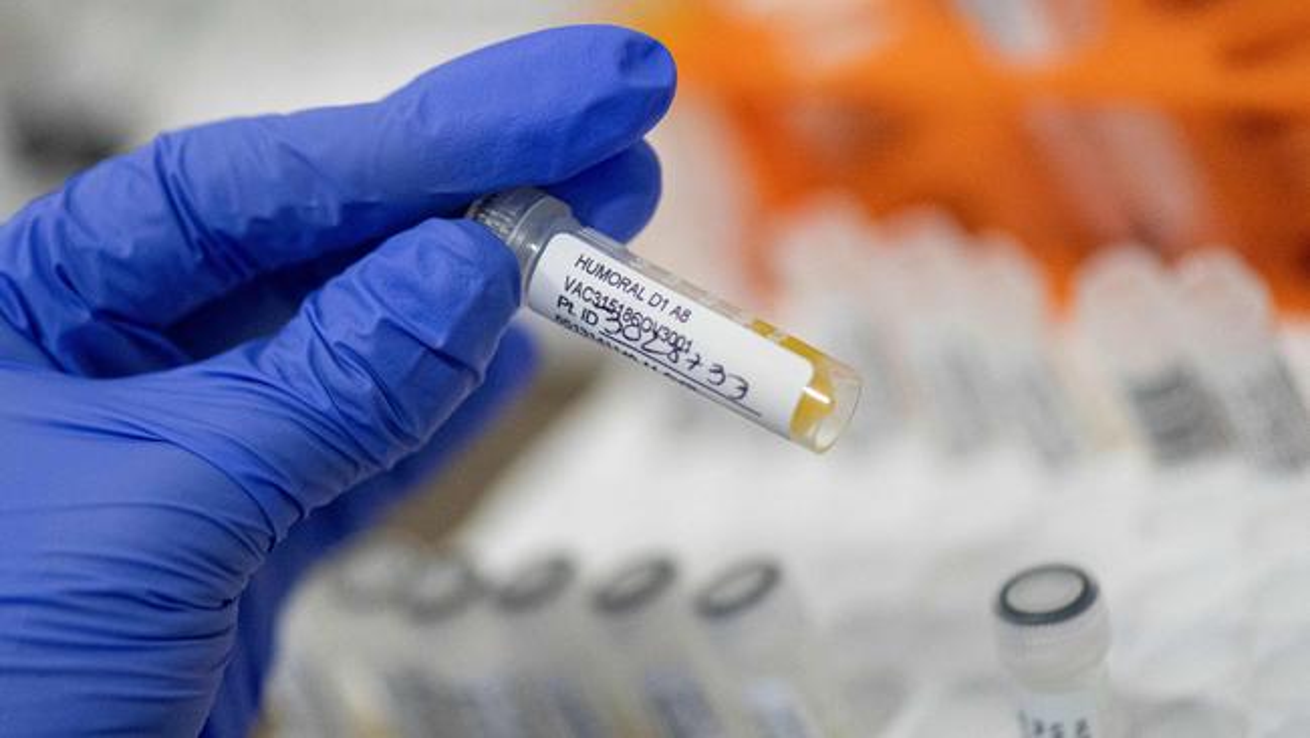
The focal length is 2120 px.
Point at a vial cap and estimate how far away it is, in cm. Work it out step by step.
Pixel: (1051, 622)
Endpoints: (1049, 565), (1055, 678)
Span in the image = √((1055 - 1049)² + (678 - 565)²) = 113 px
True span ≈ 1.3 cm
Distance from the camera = focal length · true span / span in the image = 2120 · 1.3 / 113 = 24.4 cm
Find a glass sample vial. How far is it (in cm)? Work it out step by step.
Pixel: (668, 321)
Endpoints: (470, 208), (845, 426)
Span in the image = √((845 - 470)² + (426 - 208)²) = 434 px
True span ≈ 4.9 cm
Distance from the camera = focal length · true span / span in the image = 2120 · 4.9 / 434 = 23.9 cm
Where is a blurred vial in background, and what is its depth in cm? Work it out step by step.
Pixel: (942, 333)
Endpoints: (920, 210), (966, 454)
Span in the image = √((966 - 920)² + (454 - 210)²) = 248 px
True span ≈ 3.8 cm
Distance from the camera = focal length · true span / span in the image = 2120 · 3.8 / 248 = 32.5 cm
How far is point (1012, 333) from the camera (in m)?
0.312
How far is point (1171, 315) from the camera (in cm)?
28.8
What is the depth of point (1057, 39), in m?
0.308
